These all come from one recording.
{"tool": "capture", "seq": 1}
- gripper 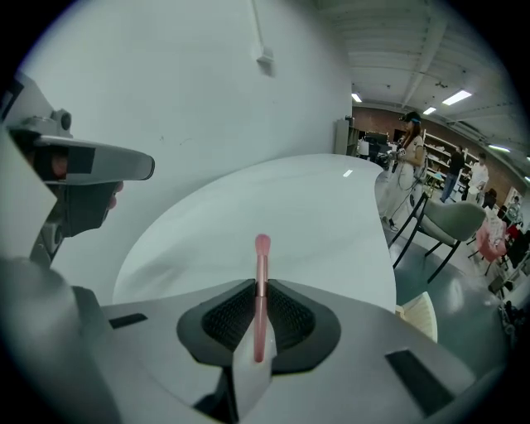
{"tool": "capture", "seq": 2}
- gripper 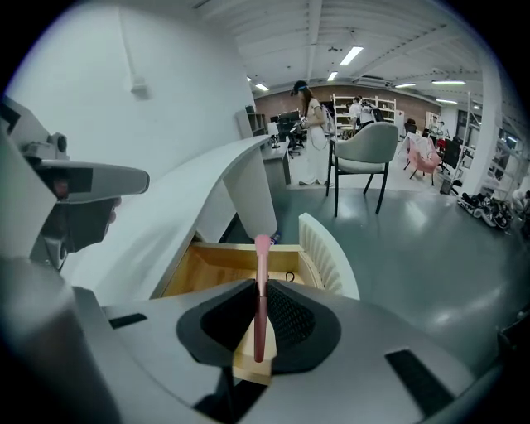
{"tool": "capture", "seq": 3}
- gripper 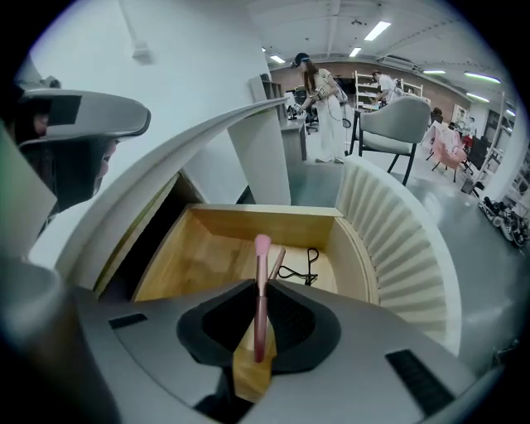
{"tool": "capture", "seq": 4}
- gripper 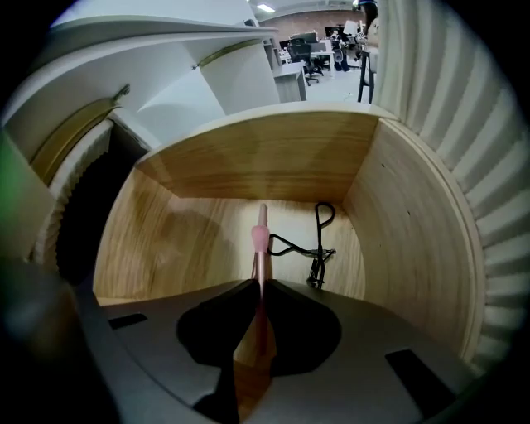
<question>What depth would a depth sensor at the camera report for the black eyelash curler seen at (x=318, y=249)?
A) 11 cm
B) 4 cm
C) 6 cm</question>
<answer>A</answer>
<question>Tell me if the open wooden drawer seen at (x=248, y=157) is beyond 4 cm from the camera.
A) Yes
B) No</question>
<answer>A</answer>
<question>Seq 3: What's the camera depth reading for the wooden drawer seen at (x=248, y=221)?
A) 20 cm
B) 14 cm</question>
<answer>A</answer>
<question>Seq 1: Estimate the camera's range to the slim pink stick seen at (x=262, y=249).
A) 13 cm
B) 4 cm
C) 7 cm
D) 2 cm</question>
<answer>A</answer>
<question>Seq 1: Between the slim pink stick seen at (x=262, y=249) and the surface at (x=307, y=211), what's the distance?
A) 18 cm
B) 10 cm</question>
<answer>A</answer>
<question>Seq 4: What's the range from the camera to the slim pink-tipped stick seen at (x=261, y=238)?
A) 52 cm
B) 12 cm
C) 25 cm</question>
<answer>B</answer>
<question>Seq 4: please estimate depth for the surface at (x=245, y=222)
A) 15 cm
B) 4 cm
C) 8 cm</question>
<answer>A</answer>
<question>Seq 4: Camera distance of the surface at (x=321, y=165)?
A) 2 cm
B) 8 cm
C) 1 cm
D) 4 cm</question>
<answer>B</answer>
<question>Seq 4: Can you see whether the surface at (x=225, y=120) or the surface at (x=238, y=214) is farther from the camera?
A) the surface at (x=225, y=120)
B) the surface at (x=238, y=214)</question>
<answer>B</answer>
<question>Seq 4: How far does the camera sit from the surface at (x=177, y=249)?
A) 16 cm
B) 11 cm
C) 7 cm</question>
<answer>A</answer>
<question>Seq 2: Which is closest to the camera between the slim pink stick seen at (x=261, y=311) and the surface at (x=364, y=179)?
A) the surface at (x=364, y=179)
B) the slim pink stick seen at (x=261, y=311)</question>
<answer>B</answer>
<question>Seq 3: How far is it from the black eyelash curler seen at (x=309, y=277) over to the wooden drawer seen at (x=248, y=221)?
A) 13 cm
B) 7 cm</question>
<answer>A</answer>
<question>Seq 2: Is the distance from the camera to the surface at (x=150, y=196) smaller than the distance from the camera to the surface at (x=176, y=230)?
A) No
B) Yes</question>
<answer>A</answer>
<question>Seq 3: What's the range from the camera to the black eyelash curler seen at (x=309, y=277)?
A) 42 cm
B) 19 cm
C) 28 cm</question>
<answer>B</answer>
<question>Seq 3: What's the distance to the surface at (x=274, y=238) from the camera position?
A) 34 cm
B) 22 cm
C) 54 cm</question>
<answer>B</answer>
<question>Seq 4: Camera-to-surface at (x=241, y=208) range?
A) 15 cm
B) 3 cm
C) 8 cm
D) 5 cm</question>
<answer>A</answer>
